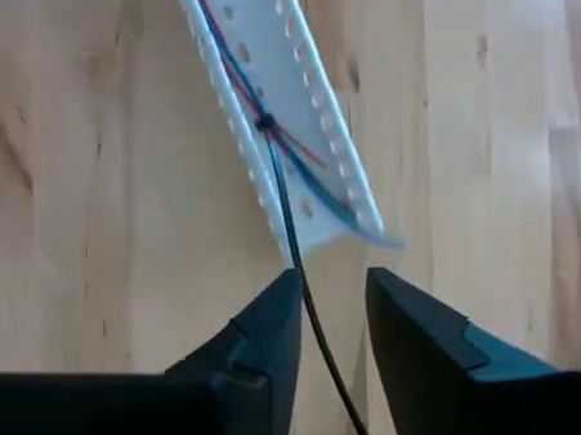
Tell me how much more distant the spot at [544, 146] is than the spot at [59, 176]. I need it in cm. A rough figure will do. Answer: 5 centimeters
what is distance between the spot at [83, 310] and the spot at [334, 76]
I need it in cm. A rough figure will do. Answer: 20 centimeters
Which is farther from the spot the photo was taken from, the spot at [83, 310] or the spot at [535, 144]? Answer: the spot at [535, 144]
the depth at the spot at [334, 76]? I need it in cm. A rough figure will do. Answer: 25 centimeters
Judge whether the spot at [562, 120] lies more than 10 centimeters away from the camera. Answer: yep
